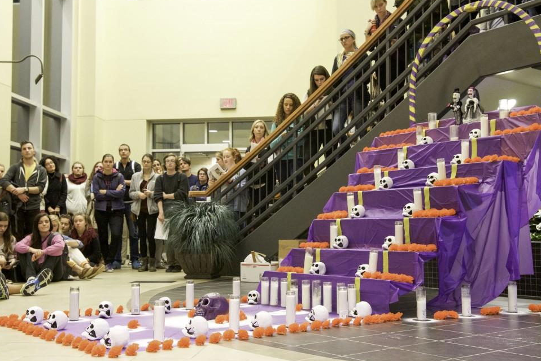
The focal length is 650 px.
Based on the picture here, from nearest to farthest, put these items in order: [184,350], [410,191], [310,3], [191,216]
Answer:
[184,350], [410,191], [191,216], [310,3]

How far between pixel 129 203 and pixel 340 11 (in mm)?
5702

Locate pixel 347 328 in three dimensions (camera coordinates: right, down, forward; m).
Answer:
(0.49, 0.94, 4.11)

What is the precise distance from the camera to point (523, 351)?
3.28 metres

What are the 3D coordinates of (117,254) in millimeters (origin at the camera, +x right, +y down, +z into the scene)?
(-2153, 1039, 9057)

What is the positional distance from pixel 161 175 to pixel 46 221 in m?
2.11

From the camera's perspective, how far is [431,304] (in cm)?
492

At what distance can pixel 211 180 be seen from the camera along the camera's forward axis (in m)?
8.46

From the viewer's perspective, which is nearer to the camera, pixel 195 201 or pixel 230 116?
pixel 195 201

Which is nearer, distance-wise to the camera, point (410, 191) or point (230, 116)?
point (410, 191)

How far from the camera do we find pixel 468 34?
22.6 ft

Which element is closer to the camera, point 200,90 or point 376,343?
point 376,343

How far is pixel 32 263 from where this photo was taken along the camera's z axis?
22.4 feet

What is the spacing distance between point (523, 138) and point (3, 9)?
807cm

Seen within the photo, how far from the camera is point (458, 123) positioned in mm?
6300

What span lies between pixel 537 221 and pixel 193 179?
16.8 feet

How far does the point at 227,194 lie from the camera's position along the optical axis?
8044 mm

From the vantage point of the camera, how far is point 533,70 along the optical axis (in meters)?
7.53

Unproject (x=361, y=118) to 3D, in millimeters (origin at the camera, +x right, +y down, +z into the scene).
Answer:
(1018, -687, 7217)

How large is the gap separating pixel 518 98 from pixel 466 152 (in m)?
3.68

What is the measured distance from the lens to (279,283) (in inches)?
206

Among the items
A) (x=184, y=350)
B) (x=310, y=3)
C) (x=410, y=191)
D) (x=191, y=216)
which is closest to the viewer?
(x=184, y=350)

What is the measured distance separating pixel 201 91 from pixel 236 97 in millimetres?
738
